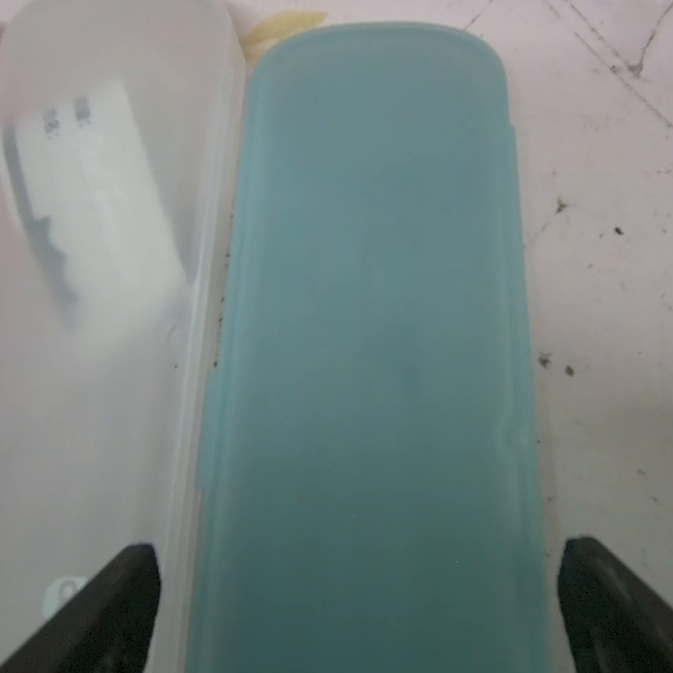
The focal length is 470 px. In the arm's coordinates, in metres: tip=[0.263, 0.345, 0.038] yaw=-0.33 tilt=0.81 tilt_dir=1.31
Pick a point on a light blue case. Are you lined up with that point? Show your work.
Light blue case: at (373, 295)
Going straight down, the gripper lands at: (363, 551)
Error right in the picture ≈ 0.004 m
Error up in the picture ≈ 0.056 m
Picture right, in the arm's axes = (cos(yaw), sin(yaw)) = (cos(-0.33), sin(-0.33)) = (0.946, -0.324)
Picture up, in the arm's axes = (-sin(yaw), cos(yaw)) = (0.324, 0.946)
Move = error right × picture right + error up × picture up = 0.004 × (0.946, -0.324) + 0.056 × (0.324, 0.946) = (0.022, 0.052) m
Target = tip + move = (0.263, 0.345) + (0.022, 0.052) = (0.285, 0.397) m
Length of the move = √(0.022² + 0.052²) = 0.056 m
Lined up (within 0.02 m)? 0.056 ≥ 0.02, so no
